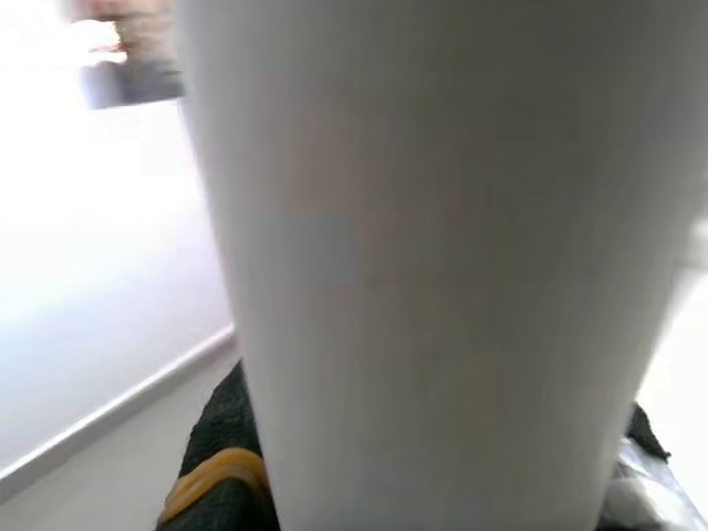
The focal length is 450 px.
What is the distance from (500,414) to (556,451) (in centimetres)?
1.0

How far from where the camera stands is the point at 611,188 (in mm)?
47

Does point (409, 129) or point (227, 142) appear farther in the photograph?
point (227, 142)

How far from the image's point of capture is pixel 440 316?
50 millimetres

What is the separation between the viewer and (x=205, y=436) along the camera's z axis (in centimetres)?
6.3

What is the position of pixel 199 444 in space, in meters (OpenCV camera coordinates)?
(-0.022, 0.026, 0.063)

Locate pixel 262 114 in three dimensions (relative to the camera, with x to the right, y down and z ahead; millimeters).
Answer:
(-13, -20, 61)

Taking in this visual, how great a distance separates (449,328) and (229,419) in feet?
0.12

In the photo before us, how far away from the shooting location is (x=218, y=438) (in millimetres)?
63

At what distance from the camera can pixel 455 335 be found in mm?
51

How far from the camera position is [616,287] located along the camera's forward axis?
52 millimetres

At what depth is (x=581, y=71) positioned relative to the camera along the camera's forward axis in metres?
0.04

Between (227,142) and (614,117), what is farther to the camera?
(227,142)

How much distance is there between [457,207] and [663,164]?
0.93 inches

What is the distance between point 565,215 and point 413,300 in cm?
1.8

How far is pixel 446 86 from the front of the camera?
4.3 centimetres

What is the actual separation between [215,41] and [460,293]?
48mm

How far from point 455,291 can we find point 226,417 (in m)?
0.04

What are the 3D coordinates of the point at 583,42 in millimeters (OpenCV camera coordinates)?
(22, -21, 42)

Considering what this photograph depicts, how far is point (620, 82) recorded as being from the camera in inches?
1.73
